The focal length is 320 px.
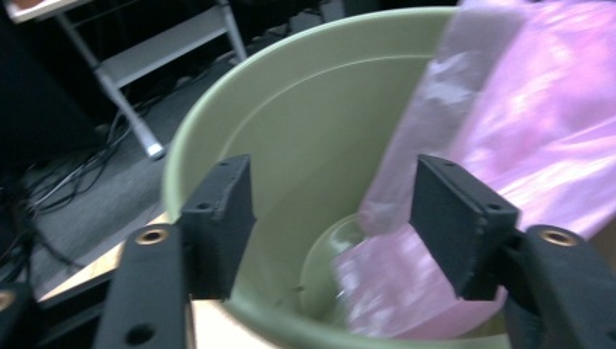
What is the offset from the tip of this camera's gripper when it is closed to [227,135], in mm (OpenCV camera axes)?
(-60, -32, 84)

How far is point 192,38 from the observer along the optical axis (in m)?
1.76

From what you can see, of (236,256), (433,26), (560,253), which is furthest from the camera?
(433,26)

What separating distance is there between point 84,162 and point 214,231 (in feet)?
6.30

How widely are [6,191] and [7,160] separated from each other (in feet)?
0.61

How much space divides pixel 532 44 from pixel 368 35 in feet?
0.37

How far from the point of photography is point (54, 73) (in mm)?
1391

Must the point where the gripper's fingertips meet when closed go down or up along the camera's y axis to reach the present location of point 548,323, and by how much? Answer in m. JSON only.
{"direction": "down", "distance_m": 0.018}

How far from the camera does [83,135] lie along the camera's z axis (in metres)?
1.43

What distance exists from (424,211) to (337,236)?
19.5 cm

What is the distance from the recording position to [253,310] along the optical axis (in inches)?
3.85

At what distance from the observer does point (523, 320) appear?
2.51 inches

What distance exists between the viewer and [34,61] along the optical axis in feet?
3.77

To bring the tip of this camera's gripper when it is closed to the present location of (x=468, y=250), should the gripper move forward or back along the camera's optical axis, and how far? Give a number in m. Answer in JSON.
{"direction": "back", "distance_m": 0.038}

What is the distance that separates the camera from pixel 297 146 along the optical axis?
0.25 m

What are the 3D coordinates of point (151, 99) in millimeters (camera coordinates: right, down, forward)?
(-949, -456, 1908)

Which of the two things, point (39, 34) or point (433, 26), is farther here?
point (39, 34)

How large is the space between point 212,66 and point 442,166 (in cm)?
222.8

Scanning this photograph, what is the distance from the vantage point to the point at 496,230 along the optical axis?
71 mm

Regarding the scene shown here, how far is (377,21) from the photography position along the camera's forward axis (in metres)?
0.23

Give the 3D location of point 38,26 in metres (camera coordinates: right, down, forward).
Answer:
(-1.122, -0.615, 1.305)

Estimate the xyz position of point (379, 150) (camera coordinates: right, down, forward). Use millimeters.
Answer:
(62, -21, 272)

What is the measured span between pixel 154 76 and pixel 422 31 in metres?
2.00

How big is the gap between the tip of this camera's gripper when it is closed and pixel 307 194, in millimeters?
158

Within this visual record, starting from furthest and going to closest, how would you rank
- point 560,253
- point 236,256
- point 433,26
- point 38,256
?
point 38,256, point 433,26, point 236,256, point 560,253

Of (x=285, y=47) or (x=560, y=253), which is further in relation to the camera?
(x=285, y=47)
